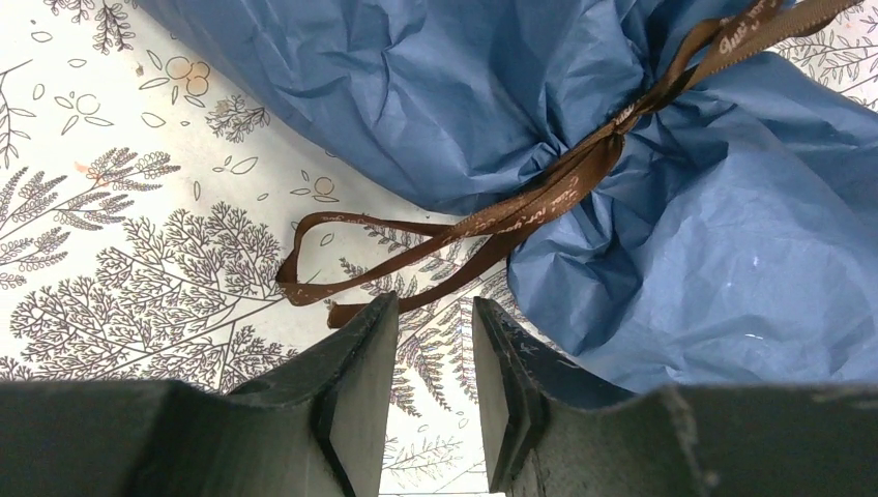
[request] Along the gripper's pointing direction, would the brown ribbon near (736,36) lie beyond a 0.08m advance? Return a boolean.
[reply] false
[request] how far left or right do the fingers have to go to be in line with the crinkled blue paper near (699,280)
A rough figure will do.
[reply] 0.08m to the right, roughly.
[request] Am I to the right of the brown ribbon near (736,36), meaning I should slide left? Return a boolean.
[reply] false
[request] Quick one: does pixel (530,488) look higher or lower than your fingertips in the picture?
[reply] In the picture, pixel (530,488) appears lower than the fingertips.
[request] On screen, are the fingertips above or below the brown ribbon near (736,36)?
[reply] The fingertips appear below the brown ribbon near (736,36) in the image.
